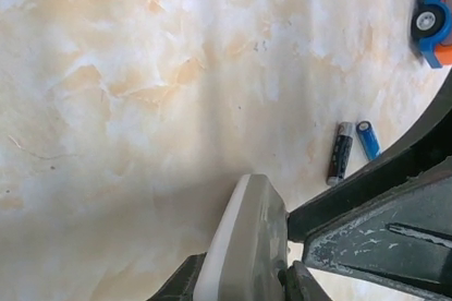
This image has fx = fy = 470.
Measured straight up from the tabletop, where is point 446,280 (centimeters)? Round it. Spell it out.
Nine centimetres
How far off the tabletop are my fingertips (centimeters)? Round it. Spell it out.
Five centimetres
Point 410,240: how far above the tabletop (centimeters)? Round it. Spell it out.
Eight centimetres
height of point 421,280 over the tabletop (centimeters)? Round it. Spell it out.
Eight centimetres
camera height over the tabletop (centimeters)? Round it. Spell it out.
Thirteen centimetres
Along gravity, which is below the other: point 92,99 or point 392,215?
Point 92,99
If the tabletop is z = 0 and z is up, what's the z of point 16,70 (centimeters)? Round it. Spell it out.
Zero centimetres
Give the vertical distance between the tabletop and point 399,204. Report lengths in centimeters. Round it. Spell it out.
Eight centimetres
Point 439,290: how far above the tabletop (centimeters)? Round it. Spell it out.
Nine centimetres
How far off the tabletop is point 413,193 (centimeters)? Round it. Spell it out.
Eight centimetres
